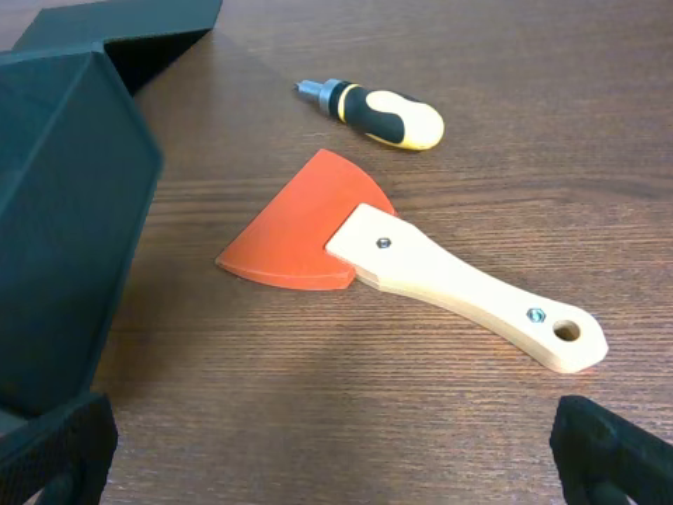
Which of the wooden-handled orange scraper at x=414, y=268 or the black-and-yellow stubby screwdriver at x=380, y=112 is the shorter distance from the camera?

The wooden-handled orange scraper

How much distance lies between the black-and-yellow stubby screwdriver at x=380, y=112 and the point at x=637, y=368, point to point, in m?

0.181 m

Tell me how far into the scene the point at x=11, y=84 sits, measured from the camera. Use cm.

26.7 cm

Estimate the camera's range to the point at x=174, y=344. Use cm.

22.7 cm

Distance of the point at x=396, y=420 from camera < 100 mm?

No

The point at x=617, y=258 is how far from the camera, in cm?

22.2 cm

